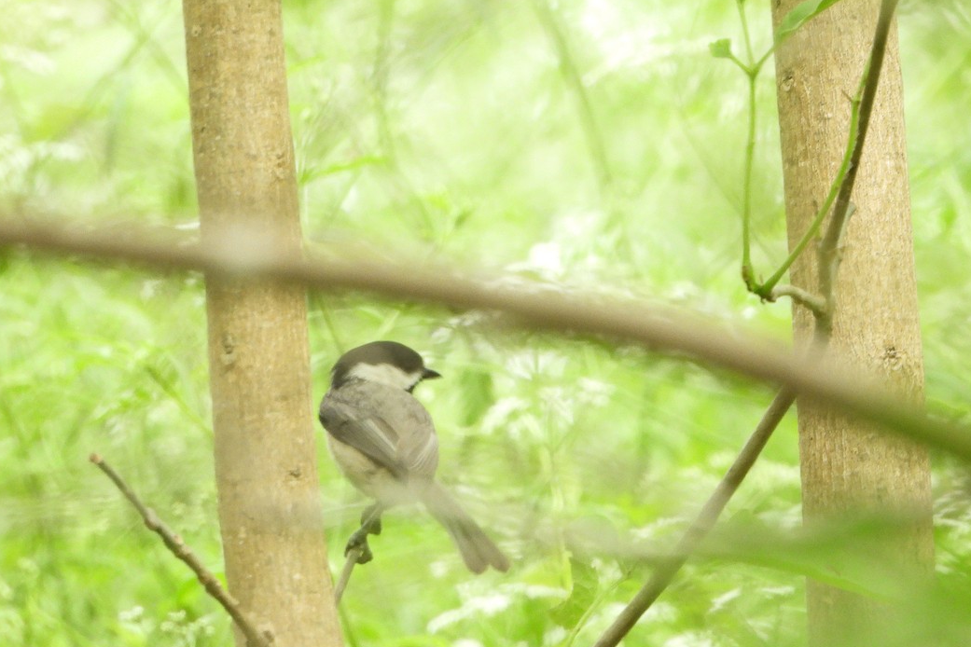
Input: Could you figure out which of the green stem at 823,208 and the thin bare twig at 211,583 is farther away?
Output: thin bare twig
